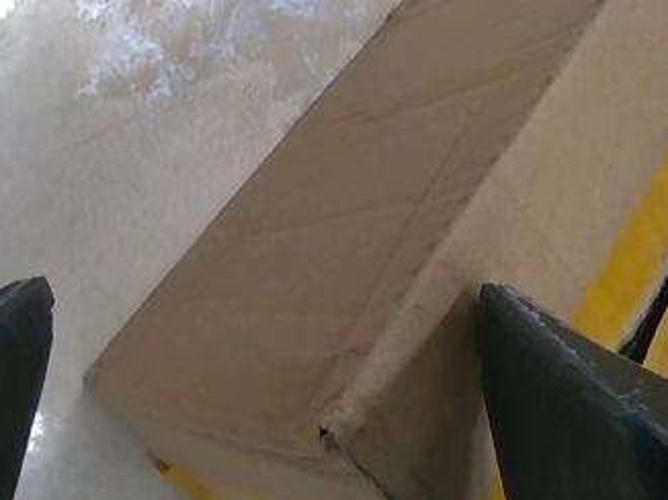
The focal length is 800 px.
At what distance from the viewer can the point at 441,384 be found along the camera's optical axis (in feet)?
0.470

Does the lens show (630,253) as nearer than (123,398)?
Yes

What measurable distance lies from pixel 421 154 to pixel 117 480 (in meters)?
0.141

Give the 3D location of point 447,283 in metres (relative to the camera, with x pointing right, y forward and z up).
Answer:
(0.020, 0.147, -0.006)

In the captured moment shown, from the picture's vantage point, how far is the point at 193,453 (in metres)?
0.201

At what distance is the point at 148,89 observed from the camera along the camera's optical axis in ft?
0.854

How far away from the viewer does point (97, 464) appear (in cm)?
24.6

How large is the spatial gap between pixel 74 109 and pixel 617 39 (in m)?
0.160

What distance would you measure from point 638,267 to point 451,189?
4.9 cm

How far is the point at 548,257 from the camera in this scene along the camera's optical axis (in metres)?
0.162

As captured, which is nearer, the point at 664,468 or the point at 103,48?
the point at 664,468

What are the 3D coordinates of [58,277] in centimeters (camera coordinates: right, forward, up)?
(-8.4, 24.1, -0.8)

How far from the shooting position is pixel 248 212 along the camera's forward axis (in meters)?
0.250

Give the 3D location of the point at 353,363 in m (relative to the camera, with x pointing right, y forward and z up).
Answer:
(0.003, 0.139, -0.019)

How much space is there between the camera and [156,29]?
26.3 cm

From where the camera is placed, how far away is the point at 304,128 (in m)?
0.282

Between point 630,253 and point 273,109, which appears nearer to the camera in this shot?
point 630,253

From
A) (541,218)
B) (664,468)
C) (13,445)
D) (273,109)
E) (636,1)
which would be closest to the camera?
(664,468)

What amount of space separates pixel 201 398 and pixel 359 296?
0.143 ft

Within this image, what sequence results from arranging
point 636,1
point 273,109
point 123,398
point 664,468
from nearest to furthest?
point 664,468, point 636,1, point 123,398, point 273,109

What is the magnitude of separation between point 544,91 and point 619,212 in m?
0.032

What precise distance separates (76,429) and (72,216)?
0.064 meters

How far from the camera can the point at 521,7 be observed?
218mm
